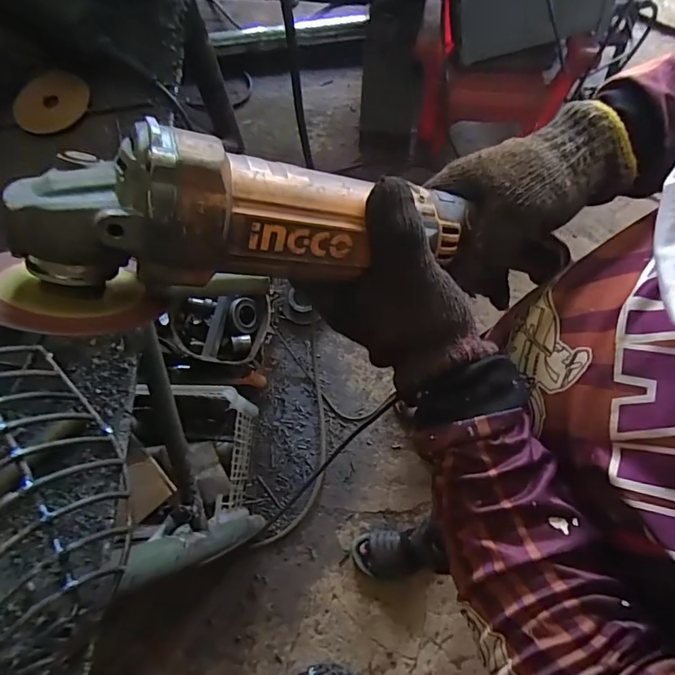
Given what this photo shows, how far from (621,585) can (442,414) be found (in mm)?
125

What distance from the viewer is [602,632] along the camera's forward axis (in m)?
0.223

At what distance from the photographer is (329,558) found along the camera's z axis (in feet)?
3.807

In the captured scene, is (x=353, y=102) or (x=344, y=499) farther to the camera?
(x=353, y=102)

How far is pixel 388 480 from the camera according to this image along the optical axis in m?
1.209

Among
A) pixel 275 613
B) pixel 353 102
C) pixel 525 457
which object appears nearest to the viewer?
pixel 525 457

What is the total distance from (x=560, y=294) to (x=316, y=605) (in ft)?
3.561

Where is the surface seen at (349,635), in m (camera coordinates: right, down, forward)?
(0.027, 0.707, 1.108)

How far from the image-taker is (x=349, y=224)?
0.258 meters

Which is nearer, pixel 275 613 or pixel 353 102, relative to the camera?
pixel 275 613

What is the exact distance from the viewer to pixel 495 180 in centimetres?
29.8

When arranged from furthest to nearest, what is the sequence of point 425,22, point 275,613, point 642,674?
point 425,22 > point 275,613 > point 642,674

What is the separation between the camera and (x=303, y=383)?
1.280 m

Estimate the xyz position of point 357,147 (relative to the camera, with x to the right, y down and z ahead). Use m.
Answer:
(0.065, -0.602, 1.490)

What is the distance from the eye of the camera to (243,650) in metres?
1.109

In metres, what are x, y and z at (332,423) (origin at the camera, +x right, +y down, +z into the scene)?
(-0.014, 0.230, 1.255)

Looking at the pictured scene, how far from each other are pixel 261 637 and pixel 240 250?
1159 millimetres

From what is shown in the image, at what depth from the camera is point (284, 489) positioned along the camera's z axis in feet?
3.956

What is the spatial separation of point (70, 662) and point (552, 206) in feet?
1.451

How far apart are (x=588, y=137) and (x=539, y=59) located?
120.4cm

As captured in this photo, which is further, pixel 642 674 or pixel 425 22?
pixel 425 22

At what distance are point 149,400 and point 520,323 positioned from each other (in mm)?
480

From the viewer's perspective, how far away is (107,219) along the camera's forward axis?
206 millimetres
